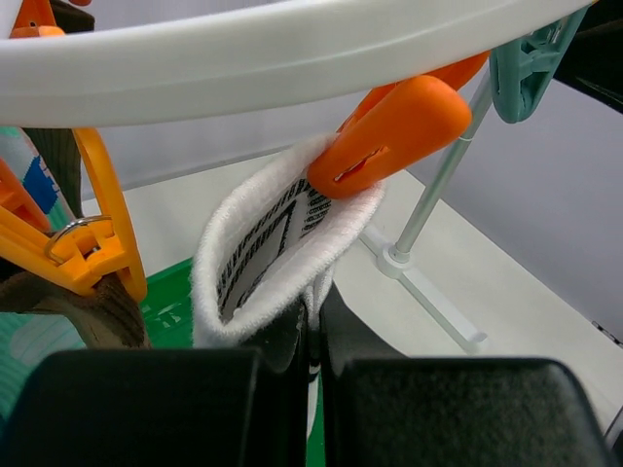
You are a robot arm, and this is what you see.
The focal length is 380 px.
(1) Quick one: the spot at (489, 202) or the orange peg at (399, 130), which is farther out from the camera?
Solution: spot at (489, 202)
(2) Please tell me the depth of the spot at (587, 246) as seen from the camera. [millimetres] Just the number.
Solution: 673
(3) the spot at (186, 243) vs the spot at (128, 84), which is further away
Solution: spot at (186, 243)
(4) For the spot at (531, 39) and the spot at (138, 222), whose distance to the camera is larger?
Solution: spot at (138, 222)
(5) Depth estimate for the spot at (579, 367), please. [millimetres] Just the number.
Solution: 574
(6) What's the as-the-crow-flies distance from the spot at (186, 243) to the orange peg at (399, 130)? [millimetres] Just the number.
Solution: 548
